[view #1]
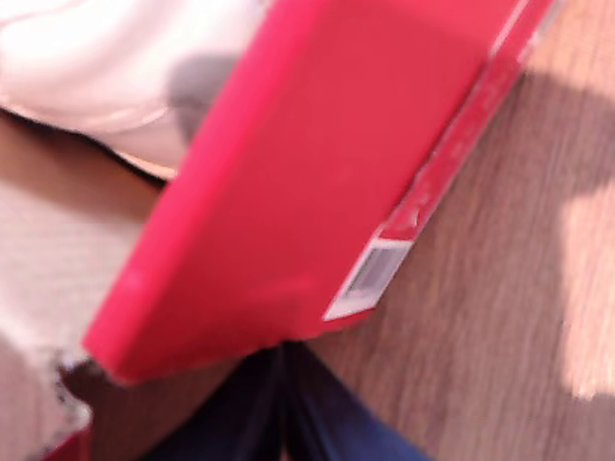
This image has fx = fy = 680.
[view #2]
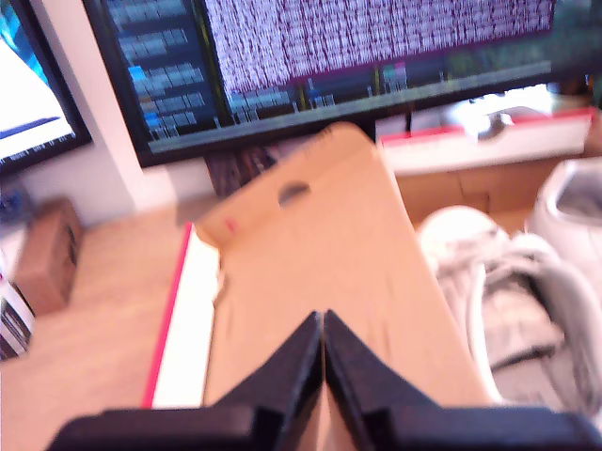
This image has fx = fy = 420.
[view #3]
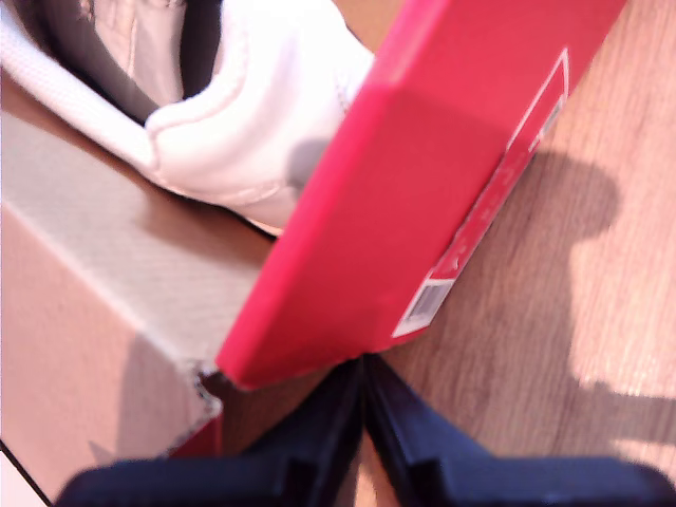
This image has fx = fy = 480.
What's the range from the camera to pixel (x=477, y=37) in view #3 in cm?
About 7.7 centimeters from the camera.
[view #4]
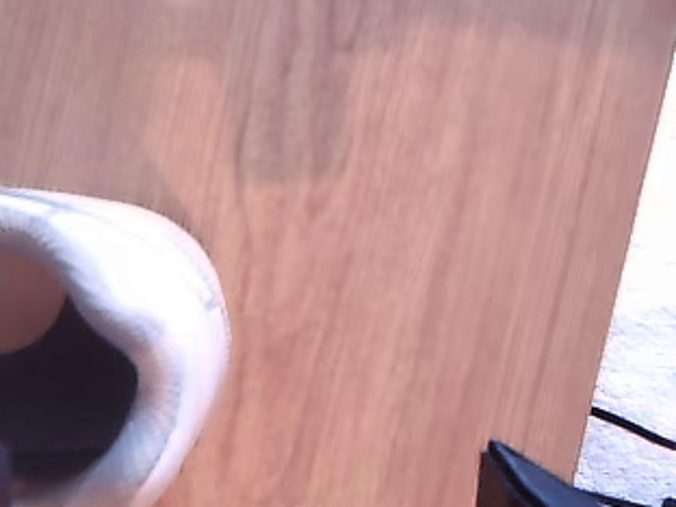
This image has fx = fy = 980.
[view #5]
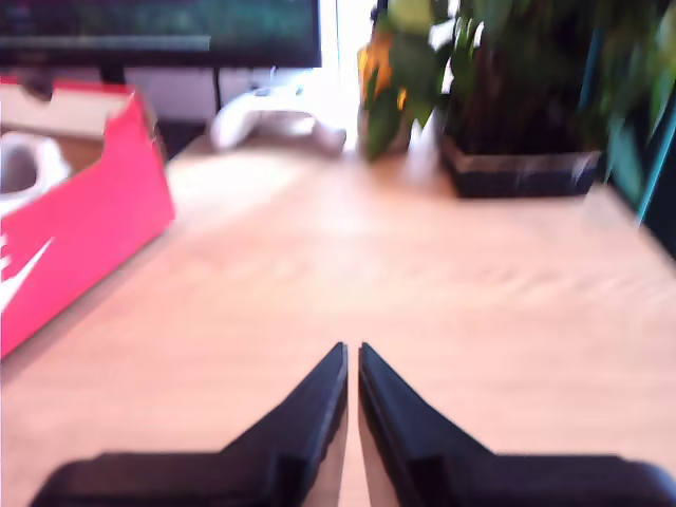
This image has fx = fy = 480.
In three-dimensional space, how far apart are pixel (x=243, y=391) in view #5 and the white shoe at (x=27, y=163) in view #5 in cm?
Around 22.7 centimeters.
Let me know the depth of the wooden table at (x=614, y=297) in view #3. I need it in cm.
It's about 15.2 centimeters away.
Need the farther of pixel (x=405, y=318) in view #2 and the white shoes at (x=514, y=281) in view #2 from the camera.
It would be the white shoes at (x=514, y=281) in view #2.
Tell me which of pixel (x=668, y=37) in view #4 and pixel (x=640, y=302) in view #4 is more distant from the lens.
Pixel (x=640, y=302) in view #4 is further away.
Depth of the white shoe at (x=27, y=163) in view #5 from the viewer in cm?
I'd say 33.8 centimeters.
